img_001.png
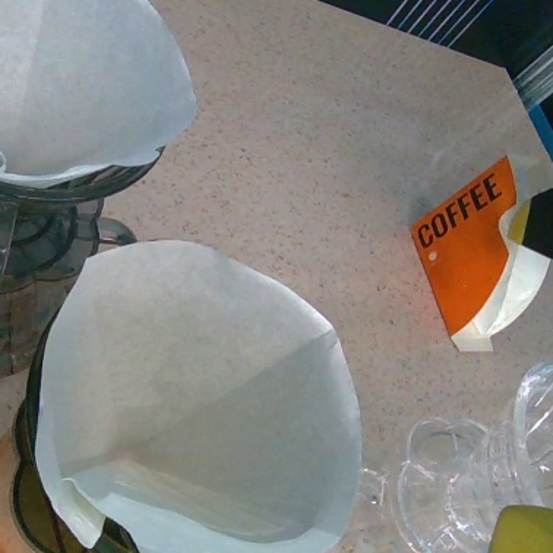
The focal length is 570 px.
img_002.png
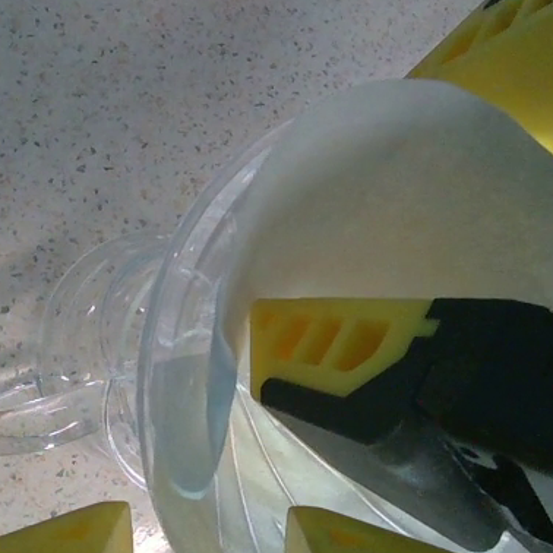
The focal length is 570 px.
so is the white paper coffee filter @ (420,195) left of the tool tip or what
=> no
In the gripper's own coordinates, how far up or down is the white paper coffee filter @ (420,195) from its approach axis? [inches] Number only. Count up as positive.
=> +1.8
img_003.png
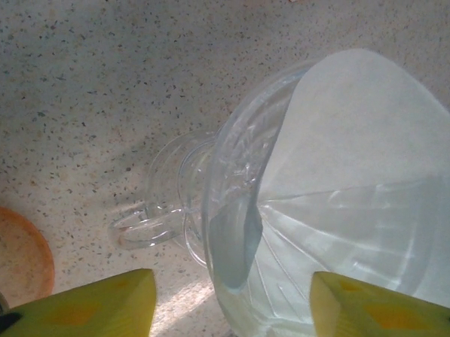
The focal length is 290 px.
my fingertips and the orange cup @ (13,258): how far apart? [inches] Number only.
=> 7.6
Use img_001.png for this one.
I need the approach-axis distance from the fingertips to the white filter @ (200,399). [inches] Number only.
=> 4.4
